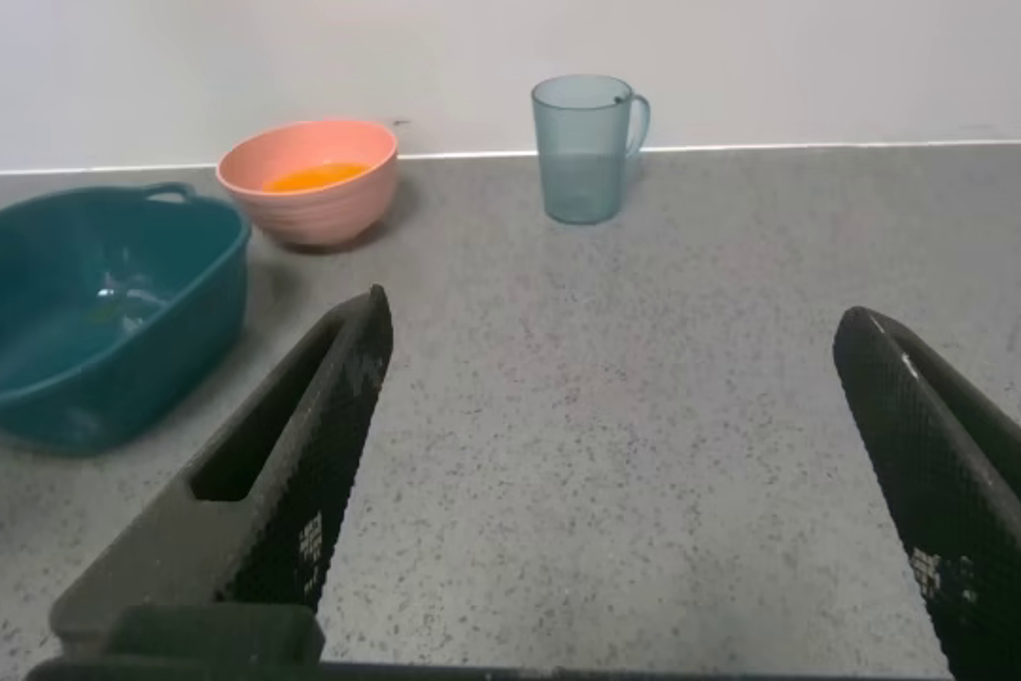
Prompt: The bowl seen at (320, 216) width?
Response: 14 cm

